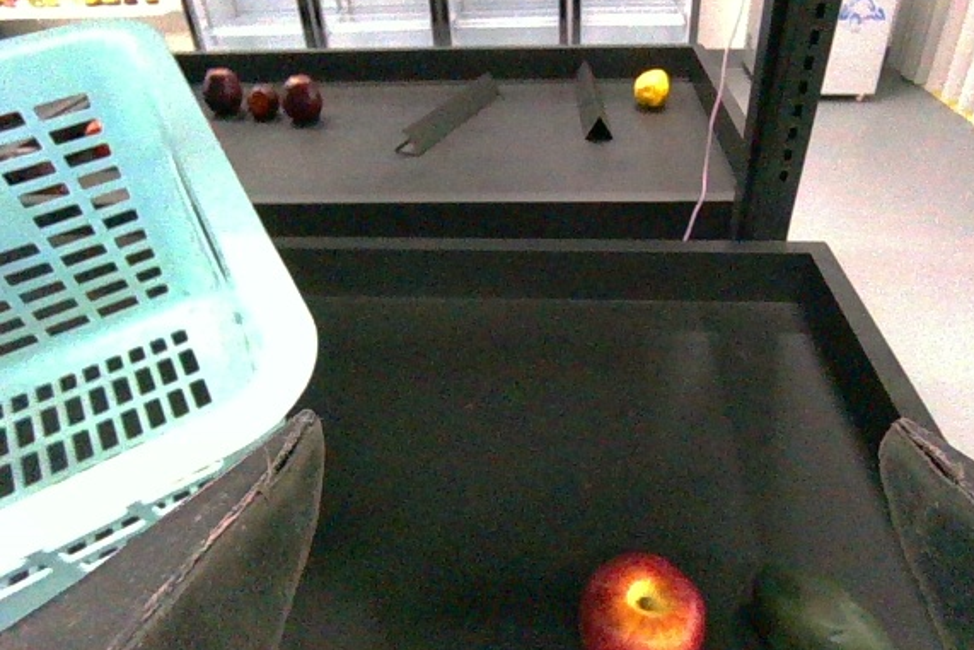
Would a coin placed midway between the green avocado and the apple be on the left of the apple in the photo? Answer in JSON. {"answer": "no"}
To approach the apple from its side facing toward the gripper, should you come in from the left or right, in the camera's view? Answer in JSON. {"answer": "left"}
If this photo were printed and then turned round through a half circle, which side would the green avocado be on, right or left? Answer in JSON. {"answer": "left"}
